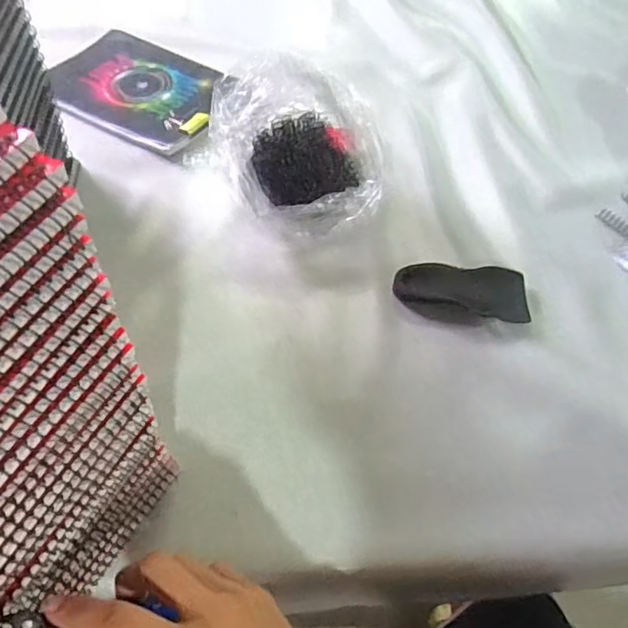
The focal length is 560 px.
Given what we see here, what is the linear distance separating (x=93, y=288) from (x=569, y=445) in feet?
1.205

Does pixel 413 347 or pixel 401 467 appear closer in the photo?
pixel 401 467

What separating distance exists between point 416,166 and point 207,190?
9.06 inches

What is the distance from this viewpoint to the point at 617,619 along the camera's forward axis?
104.4 centimetres

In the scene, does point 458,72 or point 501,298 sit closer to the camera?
point 501,298

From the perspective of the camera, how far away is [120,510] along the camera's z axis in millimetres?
346

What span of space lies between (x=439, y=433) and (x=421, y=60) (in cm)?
50.6

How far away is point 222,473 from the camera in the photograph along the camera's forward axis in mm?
402

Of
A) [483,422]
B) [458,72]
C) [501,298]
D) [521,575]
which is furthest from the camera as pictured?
[458,72]

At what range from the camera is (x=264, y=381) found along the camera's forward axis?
1.469 ft

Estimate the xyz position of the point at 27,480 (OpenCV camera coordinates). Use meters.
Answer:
(-0.123, 0.072, 0.242)

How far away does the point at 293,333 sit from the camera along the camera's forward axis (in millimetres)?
478

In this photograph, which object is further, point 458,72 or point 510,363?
point 458,72

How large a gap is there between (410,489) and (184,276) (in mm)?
268

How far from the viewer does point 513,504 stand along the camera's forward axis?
1.328 ft

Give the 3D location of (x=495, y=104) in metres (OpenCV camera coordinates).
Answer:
(0.212, -0.246, 0.656)

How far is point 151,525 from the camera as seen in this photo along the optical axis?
377 mm

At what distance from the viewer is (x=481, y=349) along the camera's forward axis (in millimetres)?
474

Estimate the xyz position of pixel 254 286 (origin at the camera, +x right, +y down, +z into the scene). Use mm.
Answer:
(-55, -25, 510)

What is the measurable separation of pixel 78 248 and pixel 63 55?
581 millimetres

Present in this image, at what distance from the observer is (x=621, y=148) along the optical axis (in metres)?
0.646

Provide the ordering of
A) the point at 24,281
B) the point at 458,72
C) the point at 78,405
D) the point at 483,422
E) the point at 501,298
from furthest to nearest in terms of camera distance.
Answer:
the point at 458,72
the point at 501,298
the point at 483,422
the point at 78,405
the point at 24,281

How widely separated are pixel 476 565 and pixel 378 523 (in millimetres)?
70
